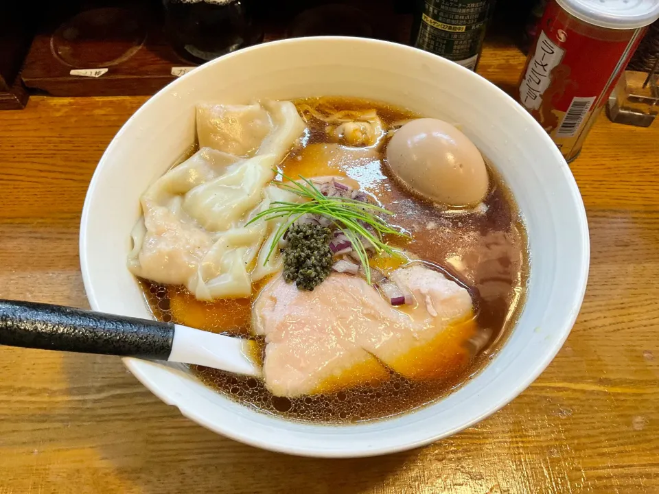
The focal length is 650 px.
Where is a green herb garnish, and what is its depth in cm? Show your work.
Position in the image: (335, 213)
Edges: (270, 203), (406, 234)
Size in the image = √((406 - 270)² + (234 - 203)²) = 139 px
True size ≈ 6.4 cm
Distance from the camera = focal length × true size / size in the image = 650 × 6.4 / 139 = 29.9 cm
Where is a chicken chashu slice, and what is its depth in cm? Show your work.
Position in the image: (361, 331)
Edges: (256, 333), (474, 323)
Size in the image = √((474 - 256)² + (333 - 323)²) = 218 px
True size ≈ 9.5 cm
Distance from the camera = focal length × true size / size in the image = 650 × 9.5 / 218 = 28.3 cm
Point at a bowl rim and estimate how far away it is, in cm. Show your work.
Position in the image: (347, 451)
Edges: (79, 249), (583, 290)
Size in the image = √((583 - 79)² + (290 - 249)²) = 506 px
True size ≈ 19.0 cm
Distance from the camera = focal length × true size / size in the image = 650 × 19.0 / 506 = 24.4 cm
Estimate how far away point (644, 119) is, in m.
0.377
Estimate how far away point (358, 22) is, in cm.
40.0
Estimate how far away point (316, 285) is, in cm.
28.7
